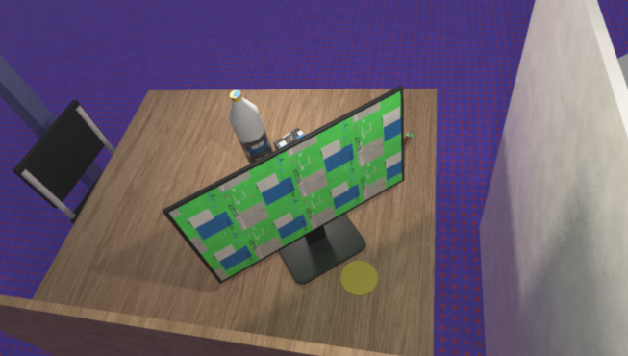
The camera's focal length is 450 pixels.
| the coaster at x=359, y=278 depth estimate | 1.18m |
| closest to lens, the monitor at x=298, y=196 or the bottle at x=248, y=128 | the monitor |
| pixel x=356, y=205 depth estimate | 1.21m |
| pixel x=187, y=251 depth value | 1.32m |
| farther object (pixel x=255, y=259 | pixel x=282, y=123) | pixel x=282, y=123 |
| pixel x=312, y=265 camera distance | 1.22m |
